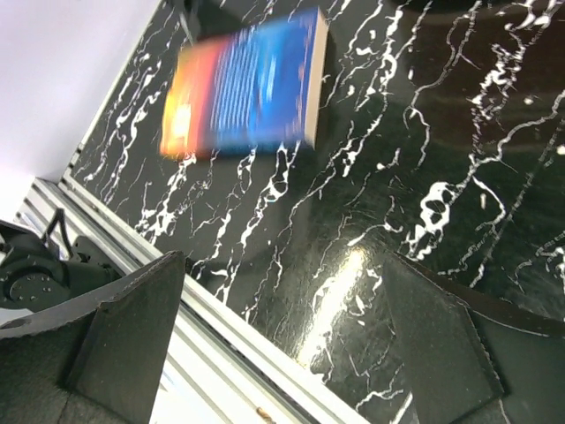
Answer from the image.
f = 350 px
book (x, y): (244, 84)
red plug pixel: can't see any red plug
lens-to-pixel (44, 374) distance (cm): 6.4
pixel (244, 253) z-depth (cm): 36.8
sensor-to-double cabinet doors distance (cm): no double cabinet doors in view
